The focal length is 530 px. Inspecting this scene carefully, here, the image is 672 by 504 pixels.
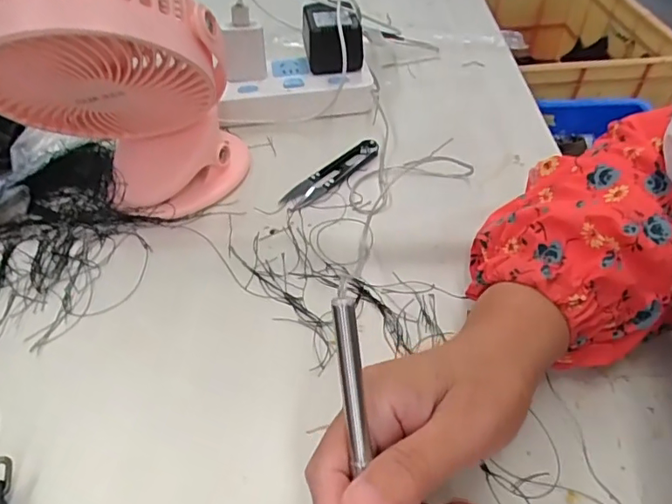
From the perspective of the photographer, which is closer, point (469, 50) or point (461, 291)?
point (461, 291)

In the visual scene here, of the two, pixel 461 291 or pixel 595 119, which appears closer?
pixel 461 291

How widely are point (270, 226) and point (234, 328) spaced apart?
3.10 inches

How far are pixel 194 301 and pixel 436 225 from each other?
179 mm

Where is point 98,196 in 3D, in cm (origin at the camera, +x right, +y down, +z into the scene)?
(-18.0, -4.2, 40.3)

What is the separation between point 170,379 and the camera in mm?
321

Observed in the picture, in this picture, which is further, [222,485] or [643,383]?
[643,383]

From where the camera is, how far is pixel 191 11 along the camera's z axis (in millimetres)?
297

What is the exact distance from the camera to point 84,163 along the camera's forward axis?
43.1cm

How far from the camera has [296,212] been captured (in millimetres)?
398

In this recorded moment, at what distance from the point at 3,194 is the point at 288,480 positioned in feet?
0.919

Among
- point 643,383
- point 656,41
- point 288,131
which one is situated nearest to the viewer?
point 643,383

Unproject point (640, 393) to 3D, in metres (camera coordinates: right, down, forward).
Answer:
(0.177, 0.082, 0.310)

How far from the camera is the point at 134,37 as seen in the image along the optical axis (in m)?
0.270

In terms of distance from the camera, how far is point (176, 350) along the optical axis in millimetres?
333

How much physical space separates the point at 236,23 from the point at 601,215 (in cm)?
32.4

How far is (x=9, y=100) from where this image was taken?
31.8 cm

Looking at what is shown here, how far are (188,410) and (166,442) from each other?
0.021 metres

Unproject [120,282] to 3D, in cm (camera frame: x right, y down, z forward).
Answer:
(-14.4, 2.0, 35.5)

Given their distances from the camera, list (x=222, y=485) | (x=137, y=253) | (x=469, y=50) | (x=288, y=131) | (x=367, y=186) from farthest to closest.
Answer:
(x=469, y=50), (x=288, y=131), (x=367, y=186), (x=137, y=253), (x=222, y=485)

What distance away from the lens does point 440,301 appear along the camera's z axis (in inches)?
13.85

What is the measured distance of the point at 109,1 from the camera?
26.8 cm

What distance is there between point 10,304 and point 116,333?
7.6cm
